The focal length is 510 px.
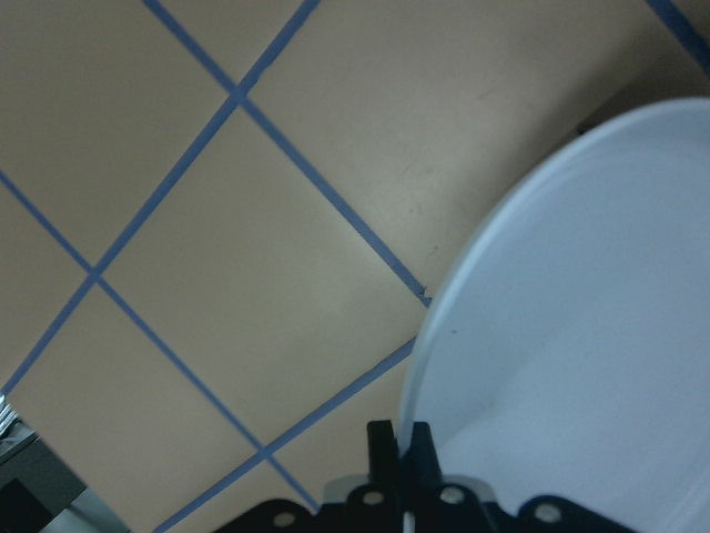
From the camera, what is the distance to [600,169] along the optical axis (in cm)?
19.6

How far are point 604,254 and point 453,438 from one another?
0.312 ft

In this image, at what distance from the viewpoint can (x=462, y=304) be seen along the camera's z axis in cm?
19.9

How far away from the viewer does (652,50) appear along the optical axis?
34.1 cm

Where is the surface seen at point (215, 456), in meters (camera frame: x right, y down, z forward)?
(-0.161, 0.214, 0.584)

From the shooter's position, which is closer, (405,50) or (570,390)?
(570,390)

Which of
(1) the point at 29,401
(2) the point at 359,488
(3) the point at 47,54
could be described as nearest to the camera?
(2) the point at 359,488

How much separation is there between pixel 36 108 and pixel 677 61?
21.47 inches

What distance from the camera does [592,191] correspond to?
0.650ft

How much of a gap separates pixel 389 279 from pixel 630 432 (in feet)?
0.850

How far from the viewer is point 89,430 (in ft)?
2.086

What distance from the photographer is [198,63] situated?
17.18 inches

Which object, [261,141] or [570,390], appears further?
[261,141]

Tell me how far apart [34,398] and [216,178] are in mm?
412

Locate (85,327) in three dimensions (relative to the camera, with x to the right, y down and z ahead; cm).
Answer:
(-30.4, 6.5, 57.5)

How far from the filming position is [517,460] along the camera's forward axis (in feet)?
0.706

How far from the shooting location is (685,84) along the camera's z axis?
34.2 cm

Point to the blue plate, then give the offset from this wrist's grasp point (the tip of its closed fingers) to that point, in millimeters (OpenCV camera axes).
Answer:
(577,333), offset (78, -31, 53)
